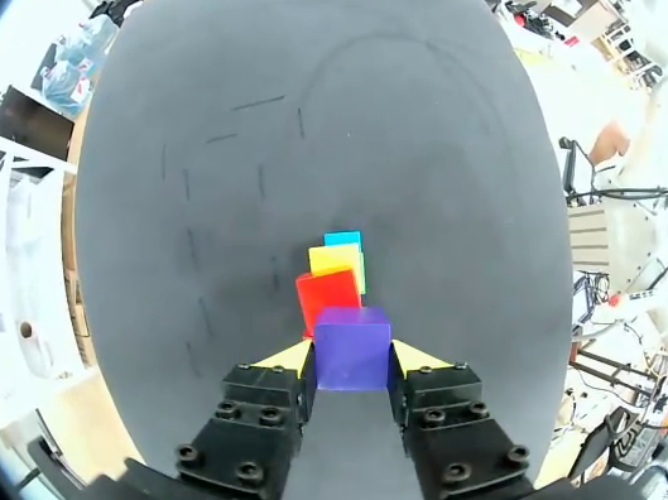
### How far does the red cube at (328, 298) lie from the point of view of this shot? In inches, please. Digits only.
5.2

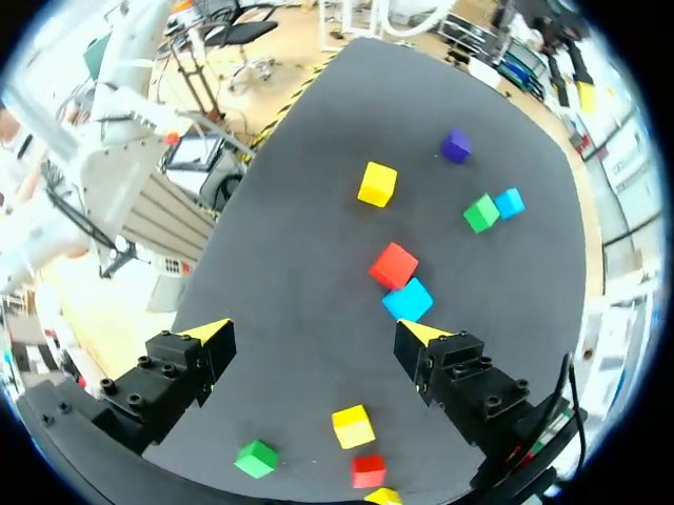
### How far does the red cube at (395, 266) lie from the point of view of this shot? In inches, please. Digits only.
7.0

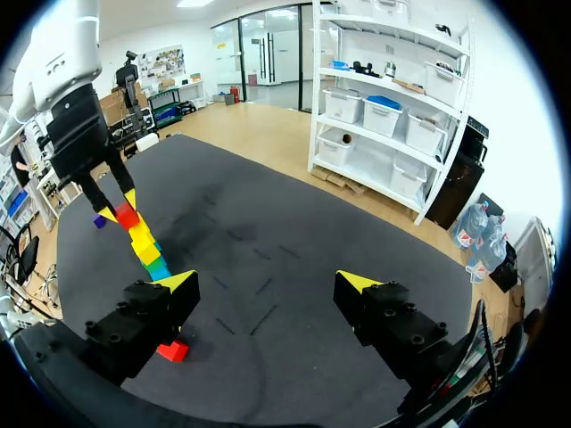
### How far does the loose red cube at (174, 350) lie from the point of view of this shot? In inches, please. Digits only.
6.6

